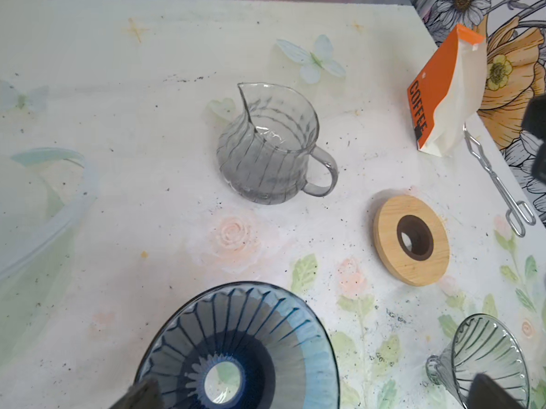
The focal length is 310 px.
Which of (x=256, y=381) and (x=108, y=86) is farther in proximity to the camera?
(x=108, y=86)

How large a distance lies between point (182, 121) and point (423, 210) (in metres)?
0.335

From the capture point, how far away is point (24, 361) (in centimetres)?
27.1

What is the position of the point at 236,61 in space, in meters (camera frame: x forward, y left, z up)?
(0.455, 0.046, 0.186)

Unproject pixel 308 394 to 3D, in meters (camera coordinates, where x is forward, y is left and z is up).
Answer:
(0.166, -0.020, -0.097)

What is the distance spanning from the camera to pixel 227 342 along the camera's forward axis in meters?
0.189

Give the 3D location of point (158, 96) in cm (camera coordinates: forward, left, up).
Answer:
(39.7, 13.1, 11.8)

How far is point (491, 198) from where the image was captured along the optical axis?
0.518 meters

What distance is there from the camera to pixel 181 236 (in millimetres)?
341

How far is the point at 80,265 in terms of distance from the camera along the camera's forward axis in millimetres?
308

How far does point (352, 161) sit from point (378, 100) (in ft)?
0.463

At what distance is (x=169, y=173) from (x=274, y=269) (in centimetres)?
15.2

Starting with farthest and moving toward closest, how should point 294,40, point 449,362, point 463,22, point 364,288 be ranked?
1. point 463,22
2. point 294,40
3. point 364,288
4. point 449,362

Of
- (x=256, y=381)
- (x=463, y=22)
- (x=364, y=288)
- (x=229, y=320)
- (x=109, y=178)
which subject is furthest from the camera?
(x=463, y=22)

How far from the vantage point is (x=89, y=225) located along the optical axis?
0.322 meters

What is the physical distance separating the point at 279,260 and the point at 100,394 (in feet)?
0.627

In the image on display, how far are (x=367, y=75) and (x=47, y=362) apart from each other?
54.2cm

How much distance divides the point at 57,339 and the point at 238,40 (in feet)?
1.299

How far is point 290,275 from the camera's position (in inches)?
14.07

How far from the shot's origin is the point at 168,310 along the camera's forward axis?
12.26 inches

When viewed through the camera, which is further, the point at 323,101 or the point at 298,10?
the point at 298,10

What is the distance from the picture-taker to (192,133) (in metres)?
0.392

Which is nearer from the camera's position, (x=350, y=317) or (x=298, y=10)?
(x=350, y=317)
